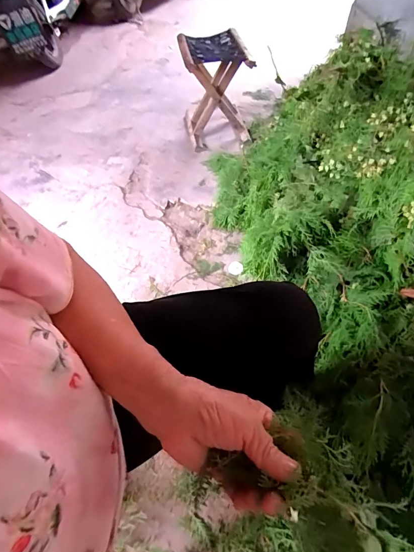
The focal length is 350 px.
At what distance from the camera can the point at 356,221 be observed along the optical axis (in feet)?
2.697

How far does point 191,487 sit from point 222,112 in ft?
4.071

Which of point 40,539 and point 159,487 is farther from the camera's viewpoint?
point 159,487

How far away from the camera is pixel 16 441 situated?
0.230m

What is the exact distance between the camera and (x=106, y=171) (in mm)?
1277

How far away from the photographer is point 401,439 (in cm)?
53.6

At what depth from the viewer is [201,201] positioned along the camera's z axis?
118.3 centimetres

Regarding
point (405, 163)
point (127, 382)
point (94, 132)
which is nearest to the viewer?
point (127, 382)

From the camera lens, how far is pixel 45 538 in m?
0.250

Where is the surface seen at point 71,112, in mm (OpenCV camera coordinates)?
(-604, -731, 1534)

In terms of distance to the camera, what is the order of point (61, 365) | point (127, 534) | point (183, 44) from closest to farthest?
point (61, 365) < point (127, 534) < point (183, 44)

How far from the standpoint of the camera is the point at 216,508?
0.651 meters

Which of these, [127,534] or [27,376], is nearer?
[27,376]

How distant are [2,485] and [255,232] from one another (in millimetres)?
899

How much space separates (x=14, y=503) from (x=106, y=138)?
1.386 meters

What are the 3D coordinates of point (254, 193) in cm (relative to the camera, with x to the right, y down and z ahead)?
(14.8, -25.9, 105.8)

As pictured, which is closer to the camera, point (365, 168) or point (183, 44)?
point (365, 168)

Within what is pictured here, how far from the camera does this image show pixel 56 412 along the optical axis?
0.895 ft

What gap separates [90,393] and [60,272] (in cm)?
10.7

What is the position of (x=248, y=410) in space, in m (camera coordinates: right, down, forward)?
(0.035, 0.109, 0.288)

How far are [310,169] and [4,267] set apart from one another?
0.890m

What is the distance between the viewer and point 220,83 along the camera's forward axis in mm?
1214

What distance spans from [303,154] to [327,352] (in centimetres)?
64.3
